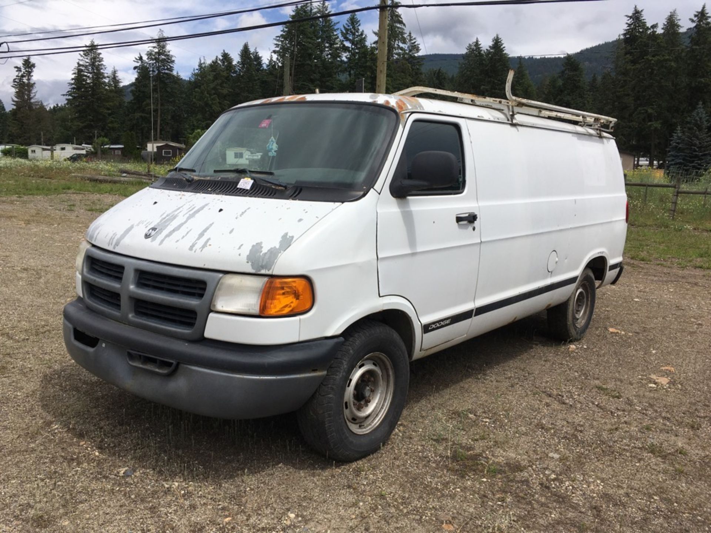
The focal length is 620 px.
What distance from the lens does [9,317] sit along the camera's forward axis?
6.12 m

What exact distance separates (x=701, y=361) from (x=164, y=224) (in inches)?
206

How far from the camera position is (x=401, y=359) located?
3.87m

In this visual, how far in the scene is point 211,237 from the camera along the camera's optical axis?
335 centimetres

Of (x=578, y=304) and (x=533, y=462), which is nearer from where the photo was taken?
(x=533, y=462)

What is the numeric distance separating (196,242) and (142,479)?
1.35 meters

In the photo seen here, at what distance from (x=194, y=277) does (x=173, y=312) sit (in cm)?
25

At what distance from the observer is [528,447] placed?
13.4 ft

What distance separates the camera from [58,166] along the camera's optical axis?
36.1 meters

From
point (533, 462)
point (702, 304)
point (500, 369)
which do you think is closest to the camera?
point (533, 462)

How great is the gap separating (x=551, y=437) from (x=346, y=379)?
1690mm

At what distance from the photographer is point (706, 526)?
3283mm

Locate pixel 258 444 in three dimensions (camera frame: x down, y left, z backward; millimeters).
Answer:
(1116, 609, -3873)

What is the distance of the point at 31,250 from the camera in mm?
9688

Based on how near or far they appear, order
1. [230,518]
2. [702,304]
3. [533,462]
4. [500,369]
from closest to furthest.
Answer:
[230,518]
[533,462]
[500,369]
[702,304]

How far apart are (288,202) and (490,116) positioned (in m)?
2.11

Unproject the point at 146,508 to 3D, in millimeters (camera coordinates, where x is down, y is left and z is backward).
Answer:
(1231, 1065, -3146)

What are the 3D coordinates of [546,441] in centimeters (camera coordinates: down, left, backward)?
(118, -129, -418)

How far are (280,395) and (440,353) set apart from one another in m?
3.00

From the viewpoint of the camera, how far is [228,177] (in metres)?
4.06

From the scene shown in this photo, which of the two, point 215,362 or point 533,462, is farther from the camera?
point 533,462

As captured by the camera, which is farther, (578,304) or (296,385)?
(578,304)

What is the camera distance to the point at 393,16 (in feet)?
150
